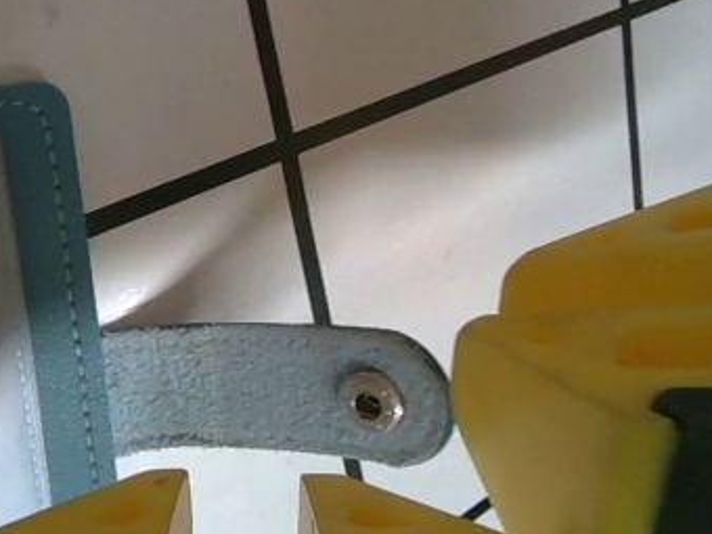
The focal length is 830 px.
Question: how far past the open card holder located at [61, 310] is the point at [401, 187], depth-wise
Give it in millimetres.
Answer: 46 mm

Question: how far past the point at [277, 329] is the point at [390, 302], depth-wise
Give it in millimetres.
Answer: 41 mm

Question: how far past the point at [706, 449] is the point at [585, 202], depth-wise
Give it in millimetres.
Answer: 129 mm

Question: How distant is the open card holder located at [61, 310] from the point at [585, 202]? Give it in millimetres.
Answer: 132 mm

Question: Camera-to-point at [260, 97] range? Give it in millimetres.
Answer: 140 mm

Question: what's the real distance the point at [390, 302] to the point at [135, 281]
Give it in millimetres.
Answer: 58 mm

Question: Estimate the distance that separates the point at [260, 97] and the point at [277, 329]. Give it in millimetres.
Answer: 40 mm

Question: Please compute the straight-line distance between the point at [706, 449] and the point at [401, 187]. Give it in millimetres.
Answer: 97 mm

